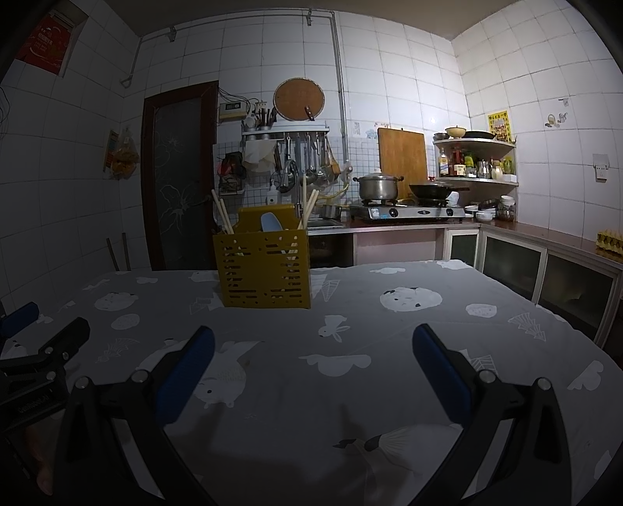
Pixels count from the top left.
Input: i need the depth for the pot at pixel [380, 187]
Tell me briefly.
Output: It's about 52.4 inches away.
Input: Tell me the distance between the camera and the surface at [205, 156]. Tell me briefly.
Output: It's about 58.8 inches away.
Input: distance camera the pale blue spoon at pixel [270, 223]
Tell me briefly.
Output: Roughly 16.2 inches from the viewpoint.
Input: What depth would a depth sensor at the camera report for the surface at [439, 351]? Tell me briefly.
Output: Estimated at 3.1 inches.
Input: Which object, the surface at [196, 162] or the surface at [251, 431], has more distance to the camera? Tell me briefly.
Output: The surface at [196, 162] is farther.
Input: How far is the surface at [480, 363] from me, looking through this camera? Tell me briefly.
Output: The surface at [480, 363] sits about 7.9 inches away.
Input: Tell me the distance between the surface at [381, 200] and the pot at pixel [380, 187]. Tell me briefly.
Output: The distance is about 3.0 inches.
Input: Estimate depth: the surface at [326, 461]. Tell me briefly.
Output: The camera is 5.1 inches from the surface at [326, 461].
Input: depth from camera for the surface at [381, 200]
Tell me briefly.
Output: 53.3 inches.
